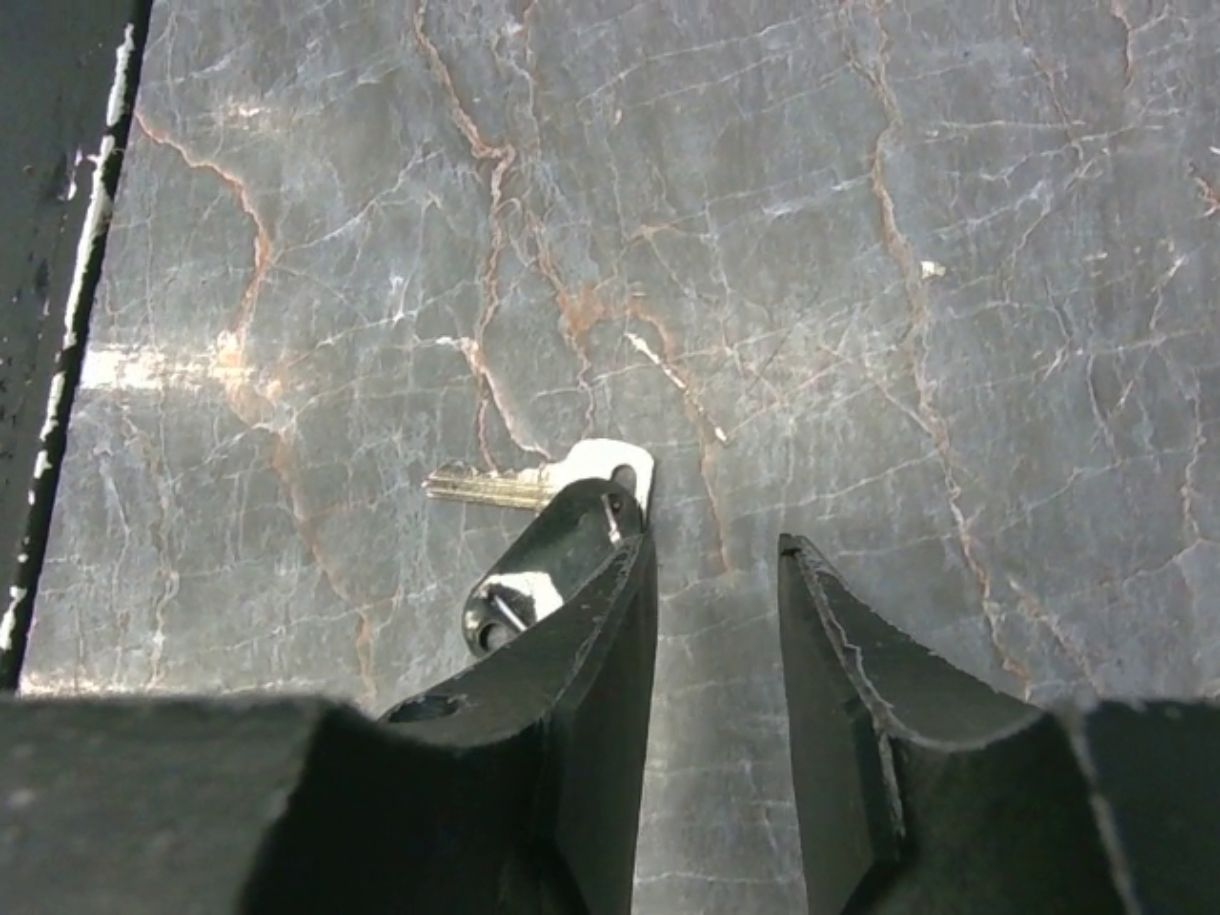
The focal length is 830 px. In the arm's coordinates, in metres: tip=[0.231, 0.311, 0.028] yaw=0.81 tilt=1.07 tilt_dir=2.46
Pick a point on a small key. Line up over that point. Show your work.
Small key: at (528, 487)
Where the gripper would land: (732, 559)
Error right in the picture ≈ -0.045 m
Error up in the picture ≈ 0.017 m
Picture right, in the arm's axes = (cos(yaw), sin(yaw)) = (cos(0.81), sin(0.81)) = (0.689, 0.724)
Picture up, in the arm's axes = (-sin(yaw), cos(yaw)) = (-0.724, 0.689)
Move = error right × picture right + error up × picture up = -0.045 × (0.689, 0.724) + 0.017 × (-0.724, 0.689) = (-0.043, -0.021) m
Target = tip + move = (0.231, 0.311) + (-0.043, -0.021) = (0.188, 0.290) m
Length of the move = √((-0.043)² + (-0.021)²) = 0.048 m
Lined up to begin with (within 0.02 m)? 0.048 ≥ 0.02, so no
